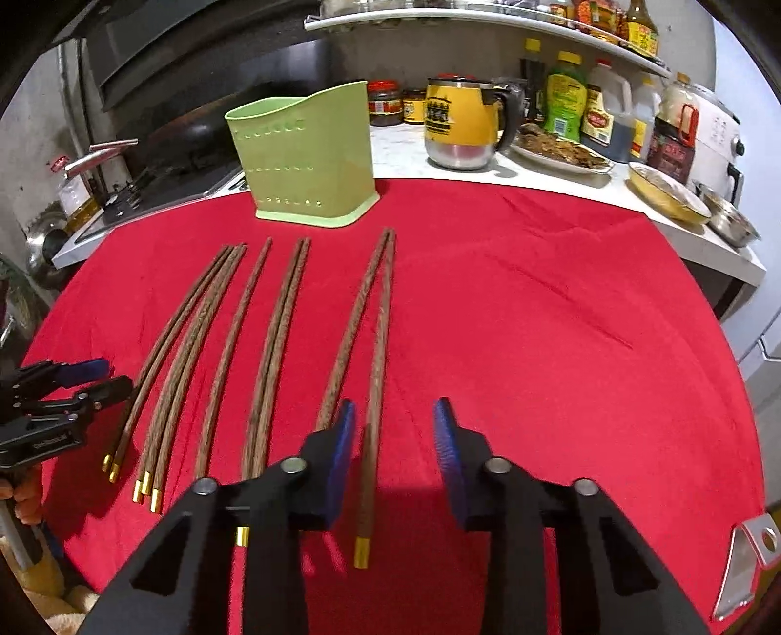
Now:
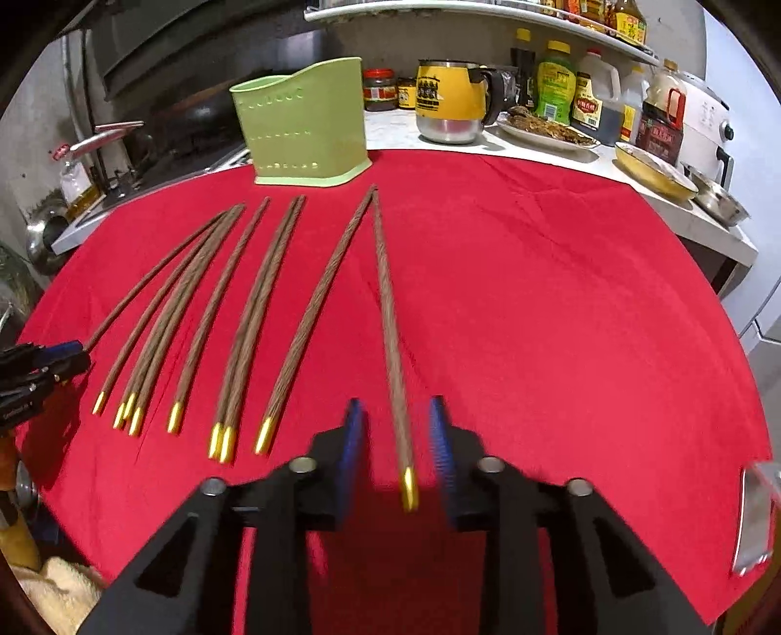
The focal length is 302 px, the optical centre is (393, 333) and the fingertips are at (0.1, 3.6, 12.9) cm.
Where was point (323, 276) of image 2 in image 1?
[337, 338]
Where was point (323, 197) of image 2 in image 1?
[330, 240]
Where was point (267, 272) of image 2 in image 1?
[277, 331]
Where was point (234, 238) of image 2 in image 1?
[239, 285]
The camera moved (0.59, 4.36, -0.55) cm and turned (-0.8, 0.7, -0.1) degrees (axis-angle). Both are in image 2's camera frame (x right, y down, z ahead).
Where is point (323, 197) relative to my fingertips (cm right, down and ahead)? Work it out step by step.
Same point in image 1: (330, 240)
Lens distortion: too large to triangulate
Estimated depth ≈ 26.8 cm
Right of the camera ≈ -6.9 cm
Down from the camera ≈ -13.3 cm
From the fingertips = (right, down, depth) - fingertips = (-6.9, -13.3, 26.8) - (0.1, 3.6, 12.9) = (-7.0, -16.9, 13.9) cm
Would the fingertips close on that exact spot? no
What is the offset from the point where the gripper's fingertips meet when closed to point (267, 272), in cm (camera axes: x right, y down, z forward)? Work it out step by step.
Same point in image 1: (277, 331)
Lens distortion: too large to triangulate
Estimated depth ≈ 19.6 cm
Right of the camera ≈ -8.9 cm
Down from the camera ≈ -4.3 cm
From the fingertips = (right, down, depth) - fingertips = (-8.9, -4.3, 19.6) - (0.1, 3.6, 12.9) = (-9.0, -7.9, 6.7) cm
Would the fingertips close on that exact spot? no
